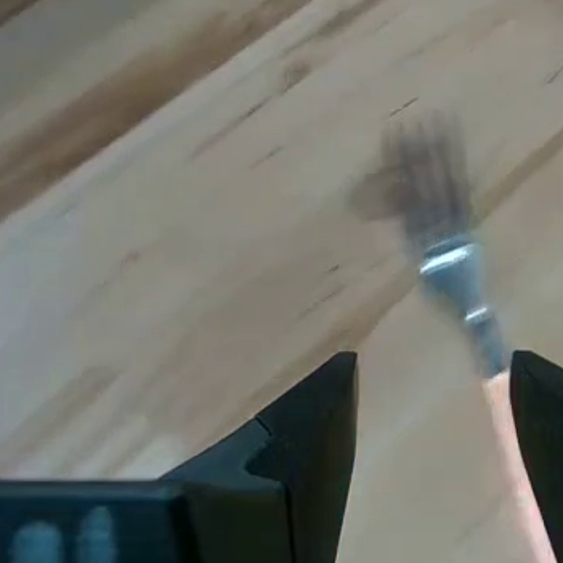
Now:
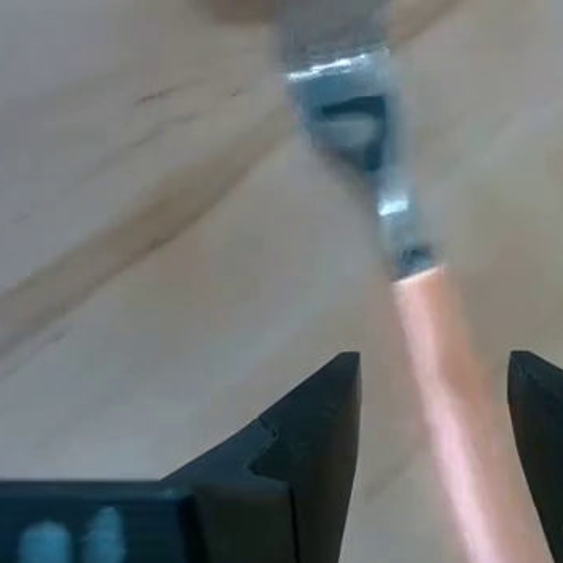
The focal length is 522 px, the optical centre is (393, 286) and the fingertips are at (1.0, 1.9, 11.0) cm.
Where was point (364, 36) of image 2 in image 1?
[457, 217]
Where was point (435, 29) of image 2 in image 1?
[503, 208]
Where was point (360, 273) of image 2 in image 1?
[461, 378]
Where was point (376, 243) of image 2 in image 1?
[471, 356]
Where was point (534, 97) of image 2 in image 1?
out of view
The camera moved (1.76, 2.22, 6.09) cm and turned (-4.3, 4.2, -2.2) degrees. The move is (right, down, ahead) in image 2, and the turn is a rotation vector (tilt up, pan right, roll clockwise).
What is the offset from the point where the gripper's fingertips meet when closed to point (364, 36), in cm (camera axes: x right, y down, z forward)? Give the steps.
Same point in image 1: (457, 217)
Lens distortion: small
With the camera's turn undone = (457, 217) rotated by (4.3, -4.2, 2.2) degrees = (422, 179)
Disparity in y = 179 - 36 = 143 px
Pixels from centre = 179 - 286 = -107 px
Depth = (focal length × move down - pixels from centre × move ahead) / disparity = (522 × 2.22 - (-107) × 6.09) / 143 = (1158.84 - (-651.63)) / 143 = 1810.47 / 143 = 12.7 cm
Right of the camera = (x - centre x) × depth / focal length = (364 - 393) × 12.7 / 522 = -0.7 cm
Down from the camera = (y - centre y) × depth / focal length = (36 - 286) × 12.7 / 522 = -6.1 cm
Offset = (right, down, depth) - fingertips = (-0.7, -6.1, 12.7) - (1.0, 1.9, 11.0) = (-1.7, -8.0, 1.7) cm
Is that point where the fingertips would close? no
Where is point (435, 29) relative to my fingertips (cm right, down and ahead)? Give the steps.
Same point in image 1: (503, 208)
Lens distortion: small
With the camera's turn undone = (503, 208) rotated by (4.3, -4.2, 2.2) degrees = (468, 172)
Disparity in y = 172 - 29 = 143 px
Pixels from centre = 172 - 286 = -114 px
Depth = (focal length × move down - pixels from centre × move ahead) / disparity = (522 × 2.22 - (-114) × 6.09) / 143 = (1158.84 - (-694.26)) / 143 = 1853.1 / 143 = 13.0 cm
Right of the camera = (x - centre x) × depth / focal length = (435 - 393) × 13.0 / 522 = 1.0 cm
Down from the camera = (y - centre y) × depth / focal length = (29 - 286) × 13.0 / 522 = -6.4 cm
Offset = (right, down, depth) - fingertips = (1.0, -6.4, 13.0) - (1.0, 1.9, 11.0) = (0.0, -8.3, 2.0) cm
Is that point where the fingertips would close? no
